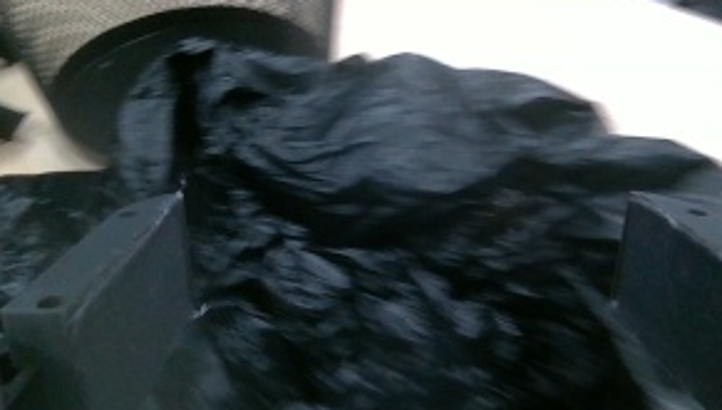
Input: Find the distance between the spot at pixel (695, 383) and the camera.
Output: 8.0 cm.
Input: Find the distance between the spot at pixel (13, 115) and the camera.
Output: 32.8 cm.
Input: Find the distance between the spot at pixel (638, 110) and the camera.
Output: 37.8 cm.
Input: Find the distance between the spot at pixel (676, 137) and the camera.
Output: 35.9 cm.
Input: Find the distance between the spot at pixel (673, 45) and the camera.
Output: 43.7 cm.
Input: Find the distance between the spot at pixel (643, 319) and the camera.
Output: 9.1 cm.
